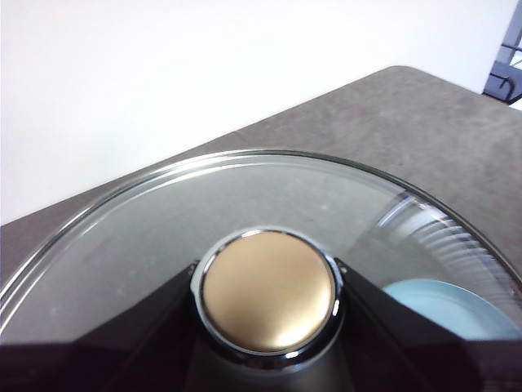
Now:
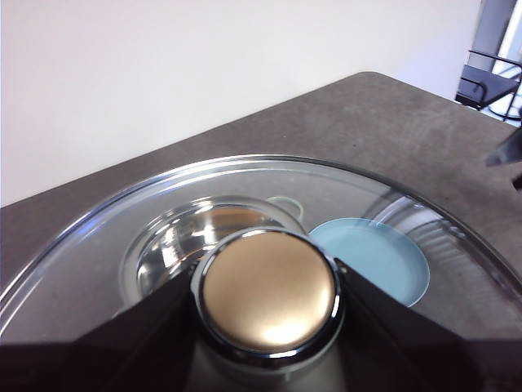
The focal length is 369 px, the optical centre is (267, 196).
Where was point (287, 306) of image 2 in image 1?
moved
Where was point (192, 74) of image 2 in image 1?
[192, 70]
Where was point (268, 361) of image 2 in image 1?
moved
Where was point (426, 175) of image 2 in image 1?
[503, 211]
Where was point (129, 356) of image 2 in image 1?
on the gripper
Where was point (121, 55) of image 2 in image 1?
[95, 44]
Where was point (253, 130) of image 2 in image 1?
[268, 141]
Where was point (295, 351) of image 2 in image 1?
moved
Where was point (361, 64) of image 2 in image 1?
[393, 56]
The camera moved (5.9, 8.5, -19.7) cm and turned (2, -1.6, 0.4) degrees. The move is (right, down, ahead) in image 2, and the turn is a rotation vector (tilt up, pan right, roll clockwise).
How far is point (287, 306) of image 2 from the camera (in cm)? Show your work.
Match in image 1: it moved, so can't triangulate
Depth ≈ 9.2 cm
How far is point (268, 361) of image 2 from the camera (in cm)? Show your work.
Match in image 1: it moved, so can't triangulate
Depth ≈ 8.4 cm
